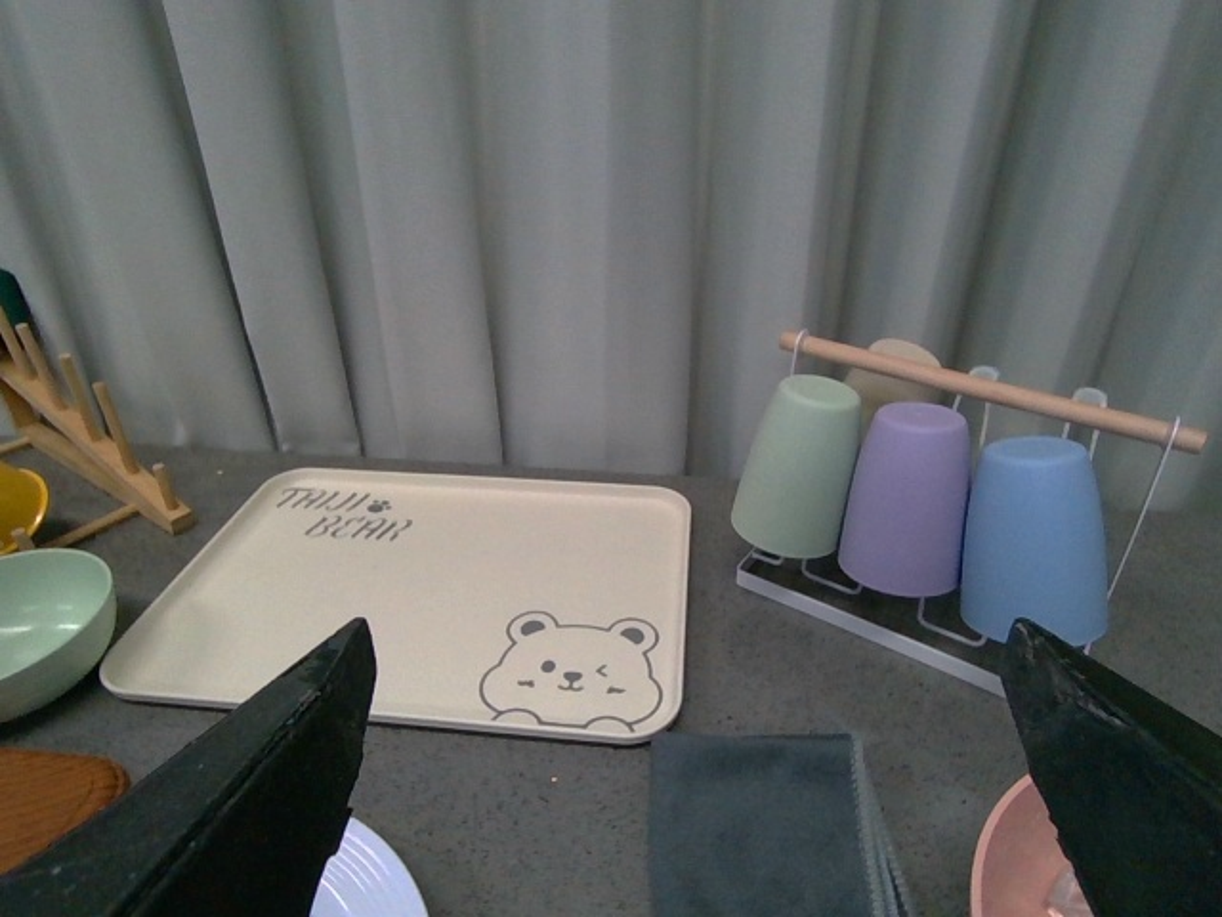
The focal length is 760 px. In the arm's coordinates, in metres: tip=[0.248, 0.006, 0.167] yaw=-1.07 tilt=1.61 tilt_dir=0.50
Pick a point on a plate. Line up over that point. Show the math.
Plate: pixel (367, 885)
Spot straight below the gripper: below the picture
Gap right in the picture ≈ -0.127 m
Gap up in the picture ≈ 0.135 m
Picture right, in the arm's axes = (cos(yaw), sin(yaw)) = (cos(-1.07), sin(-1.07)) = (0.480, -0.877)
Picture up, in the arm's axes = (-sin(yaw), cos(yaw)) = (0.877, 0.480)
Move = gap right · picture right + gap up · picture up = -0.127 · (0.480, -0.877) + 0.135 · (0.877, 0.480) = (0.057, 0.176) m
New position = tip + move = (0.248, 0.006) + (0.057, 0.176) = (0.305, 0.182) m
Length of the move = √(0.057² + 0.176²) = 0.185 m
Lined up before the move (within 0.02 m)? 0.185 ≥ 0.02, so no
